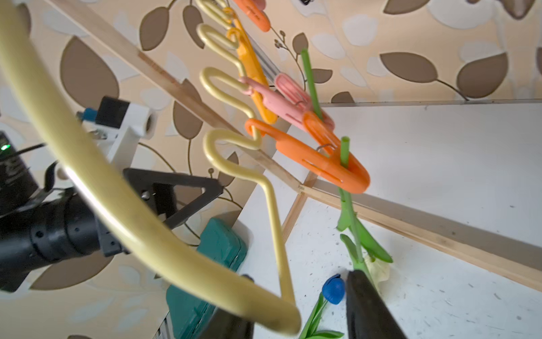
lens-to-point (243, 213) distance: 733 millimeters.
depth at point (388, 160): 441 millimeters.
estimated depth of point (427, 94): 417 millimeters.
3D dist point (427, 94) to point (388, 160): 145 millimeters.
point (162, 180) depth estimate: 221 millimeters.
